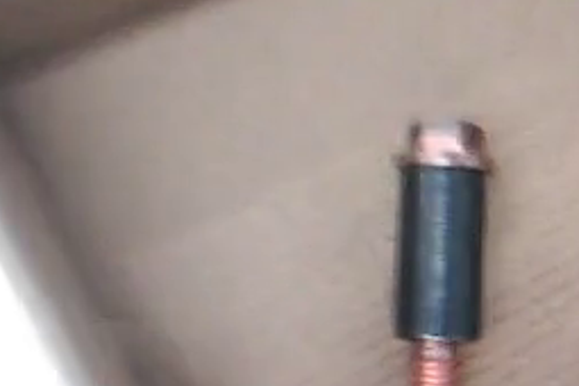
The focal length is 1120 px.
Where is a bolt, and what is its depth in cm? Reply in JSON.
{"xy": [443, 162], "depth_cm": 26.8}
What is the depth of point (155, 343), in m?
0.266
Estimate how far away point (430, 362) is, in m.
0.269
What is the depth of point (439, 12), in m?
0.283
